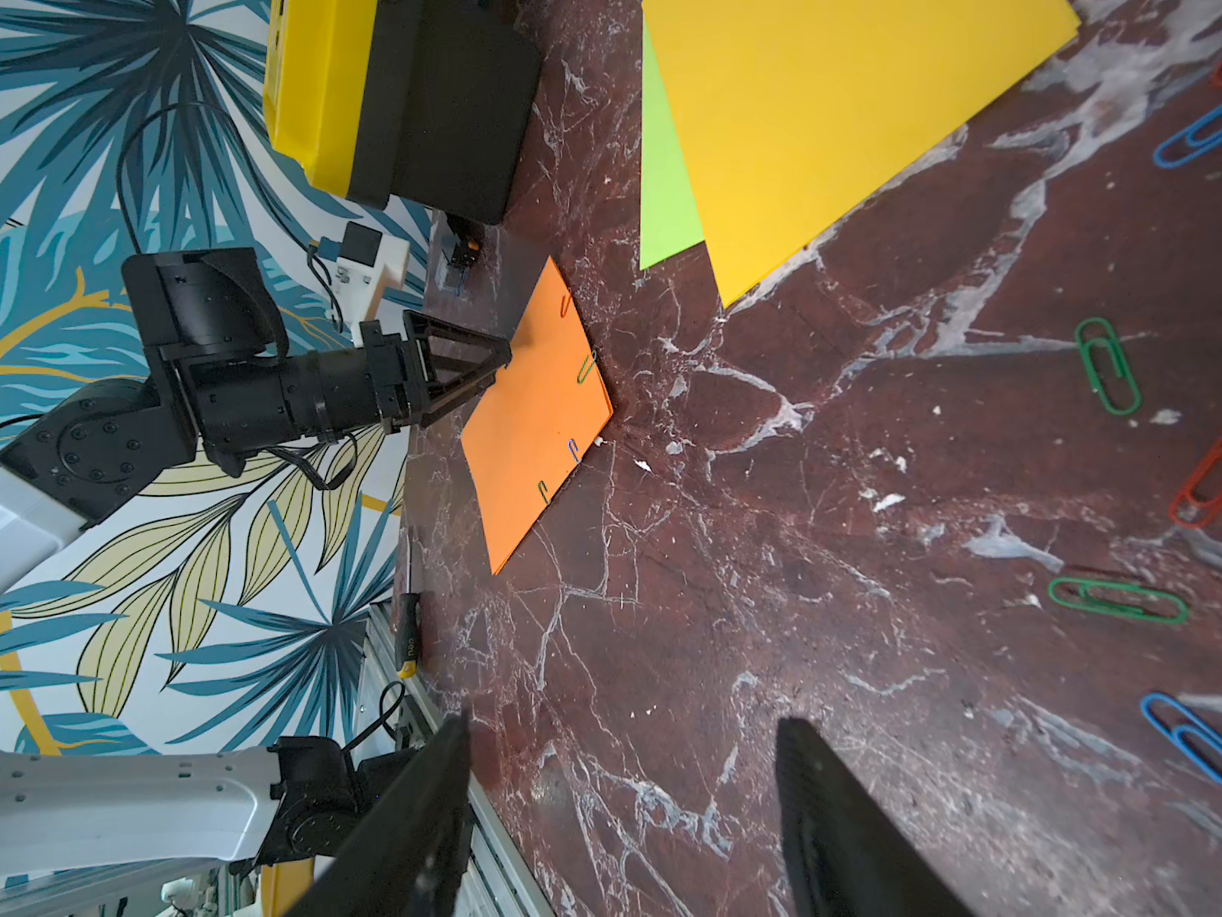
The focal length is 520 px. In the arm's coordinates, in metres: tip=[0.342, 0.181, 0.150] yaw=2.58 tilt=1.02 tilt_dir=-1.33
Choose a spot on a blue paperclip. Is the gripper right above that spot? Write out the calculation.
Blue paperclip: pixel (1194, 727)
Where the gripper would land: (923, 652)
Offset right in the image: about 0.064 m
Offset up in the image: about -0.008 m
Image right, in the arm's axes = (cos(yaw), sin(yaw)) = (cos(2.58), sin(2.58)) = (-0.846, 0.533)
Image up, in the arm's axes = (-sin(yaw), cos(yaw)) = (-0.533, -0.846)
Move = offset right * image right + offset up * image up = 0.064 * (-0.846, 0.533) + (-0.008) * (-0.533, -0.846) = (-0.050, 0.041) m
Target = tip + move = (0.342, 0.181) + (-0.050, 0.041) = (0.292, 0.222) m
Distance to move = sqrt((-0.050)^2 + 0.041^2) = 0.065 m
Lined up (within 0.02 m)? 0.065 >= 0.02, so no
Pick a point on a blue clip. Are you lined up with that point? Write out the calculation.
Blue clip: pixel (1210, 119)
Where the gripper would land: (923, 652)
Offset right in the image: about 0.086 m
Offset up in the image: about 0.140 m
Image right, in the arm's axes = (cos(yaw), sin(yaw)) = (cos(2.58), sin(2.58)) = (-0.846, 0.533)
Image up, in the arm's axes = (-sin(yaw), cos(yaw)) = (-0.533, -0.846)
Move = offset right * image right + offset up * image up = 0.086 * (-0.846, 0.533) + 0.140 * (-0.533, -0.846) = (-0.147, -0.073) m
Target = tip + move = (0.342, 0.181) + (-0.147, -0.073) = (0.195, 0.108) m
Distance to move = sqrt((-0.147)^2 + (-0.073)^2) = 0.164 m
Lined up (within 0.02 m)? 0.164 >= 0.02, so no
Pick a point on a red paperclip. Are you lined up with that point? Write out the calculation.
Red paperclip: pixel (1205, 507)
Where the gripper would land: (923, 652)
Offset right in the image: about 0.072 m
Offset up in the image: about 0.044 m
Image right, in the arm's axes = (cos(yaw), sin(yaw)) = (cos(2.58), sin(2.58)) = (-0.846, 0.533)
Image up, in the arm's axes = (-sin(yaw), cos(yaw)) = (-0.533, -0.846)
Move = offset right * image right + offset up * image up = 0.072 * (-0.846, 0.533) + 0.044 * (-0.533, -0.846) = (-0.084, 0.001) m
Target = tip + move = (0.342, 0.181) + (-0.084, 0.001) = (0.258, 0.182) m
Distance to move = sqrt((-0.084)^2 + 0.001^2) = 0.084 m
Lined up (within 0.02 m)? 0.084 >= 0.02, so no
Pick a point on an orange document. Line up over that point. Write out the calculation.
Orange document: pixel (543, 412)
Where the gripper would land: (923, 652)
Offset right in the image: about -0.260 m
Offset up in the image: about 0.130 m
Image right, in the arm's axes = (cos(yaw), sin(yaw)) = (cos(2.58), sin(2.58)) = (-0.846, 0.533)
Image up, in the arm's axes = (-sin(yaw), cos(yaw)) = (-0.533, -0.846)
Move = offset right * image right + offset up * image up = -0.260 * (-0.846, 0.533) + 0.130 * (-0.533, -0.846) = (0.151, -0.249) m
Target = tip + move = (0.342, 0.181) + (0.151, -0.249) = (0.493, -0.068) m
Distance to move = sqrt(0.151^2 + (-0.249)^2) = 0.291 m
Lined up before the move (within 0.02 m)? 0.291 >= 0.02, so no
